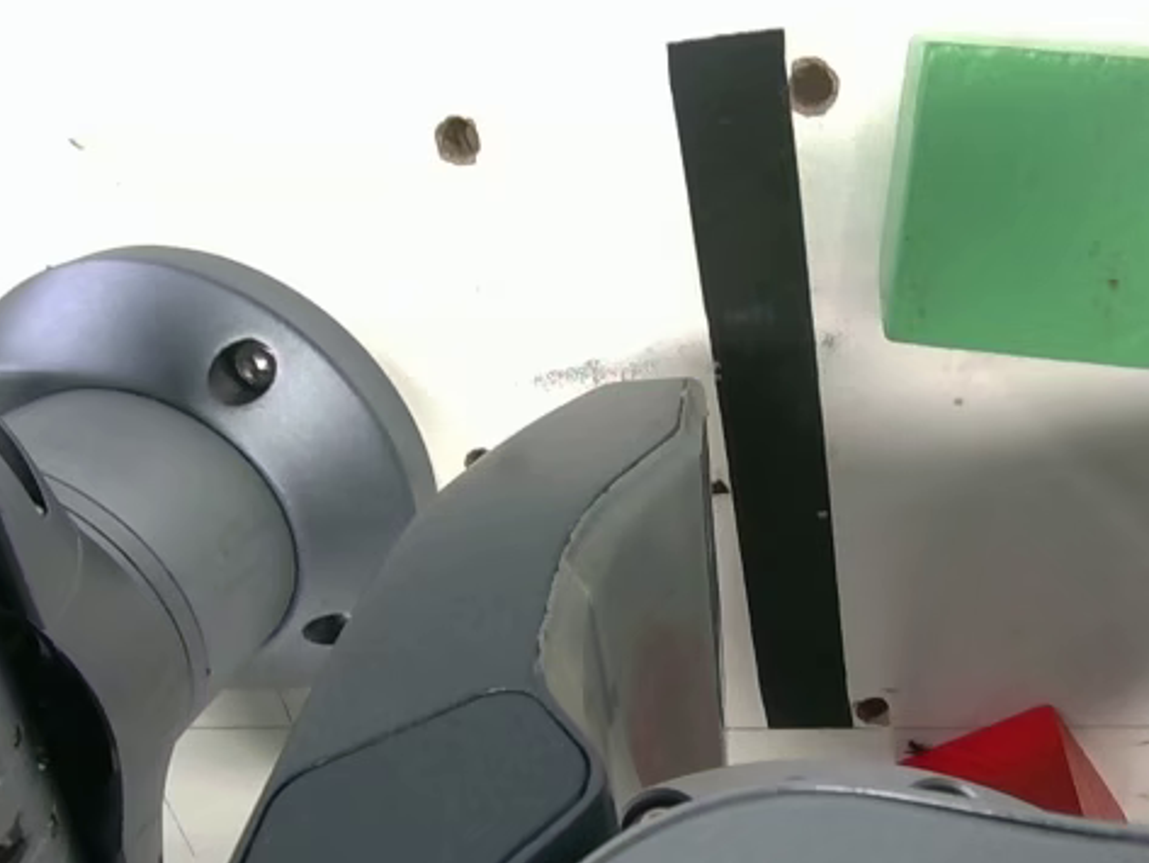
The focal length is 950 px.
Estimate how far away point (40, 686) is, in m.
0.13
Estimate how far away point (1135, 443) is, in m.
0.18
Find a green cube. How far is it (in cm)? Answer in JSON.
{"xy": [1053, 181], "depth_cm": 12.4}
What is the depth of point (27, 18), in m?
0.17
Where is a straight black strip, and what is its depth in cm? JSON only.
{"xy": [729, 79], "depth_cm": 16.2}
